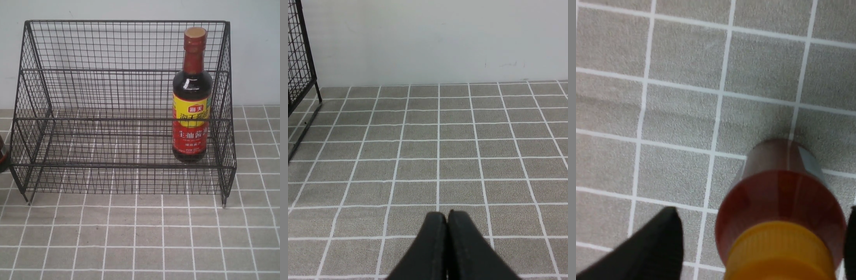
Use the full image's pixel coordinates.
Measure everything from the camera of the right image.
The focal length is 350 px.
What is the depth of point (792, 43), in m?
0.221
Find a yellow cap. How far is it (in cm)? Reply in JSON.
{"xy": [781, 252], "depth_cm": 8.6}
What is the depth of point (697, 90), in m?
0.230
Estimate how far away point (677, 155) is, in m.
0.236
